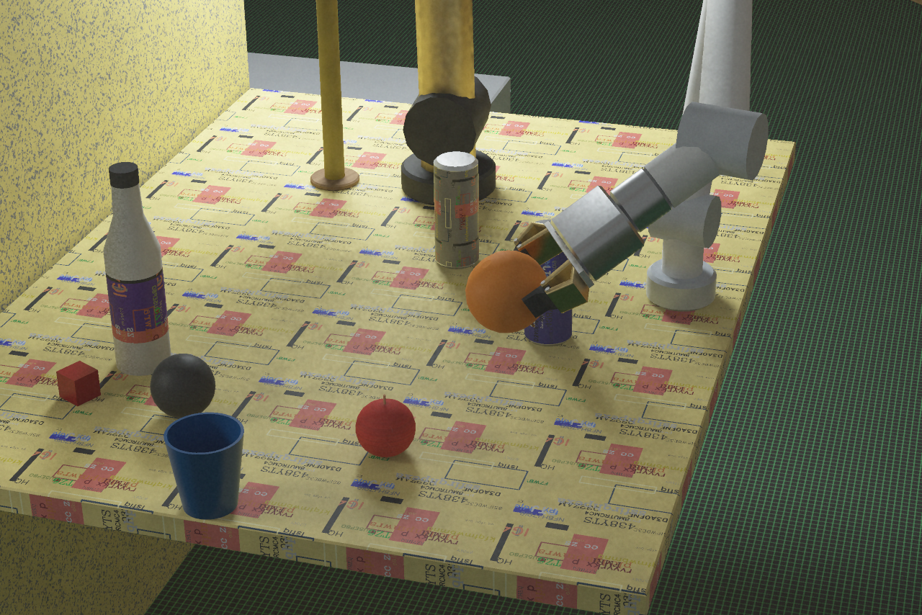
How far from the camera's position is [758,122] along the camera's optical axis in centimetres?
157.0

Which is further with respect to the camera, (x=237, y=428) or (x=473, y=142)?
(x=473, y=142)

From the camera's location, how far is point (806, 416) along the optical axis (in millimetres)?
3027

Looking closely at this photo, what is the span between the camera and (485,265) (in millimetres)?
1594

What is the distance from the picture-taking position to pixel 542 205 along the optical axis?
2296 millimetres

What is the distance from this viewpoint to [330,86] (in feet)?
7.525

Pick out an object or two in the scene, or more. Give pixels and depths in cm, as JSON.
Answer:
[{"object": "can", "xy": [456, 209], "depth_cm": 209.4}, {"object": "ball", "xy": [182, 385], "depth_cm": 179.6}]

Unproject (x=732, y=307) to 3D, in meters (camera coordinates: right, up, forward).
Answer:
(0.312, 0.000, 2.042)

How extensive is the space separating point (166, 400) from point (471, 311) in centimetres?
37.7

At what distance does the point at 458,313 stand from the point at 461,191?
15.2 cm

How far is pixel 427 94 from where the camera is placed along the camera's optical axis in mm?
2256

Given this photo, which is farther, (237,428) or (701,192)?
(701,192)

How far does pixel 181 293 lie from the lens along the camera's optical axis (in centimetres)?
208.6

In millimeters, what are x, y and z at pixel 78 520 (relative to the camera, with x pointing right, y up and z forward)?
(-369, -206, 1716)

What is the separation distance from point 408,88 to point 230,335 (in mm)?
1746

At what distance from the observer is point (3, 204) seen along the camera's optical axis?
6.676 ft

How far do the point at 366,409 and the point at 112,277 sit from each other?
325 millimetres

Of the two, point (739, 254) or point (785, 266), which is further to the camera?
point (785, 266)
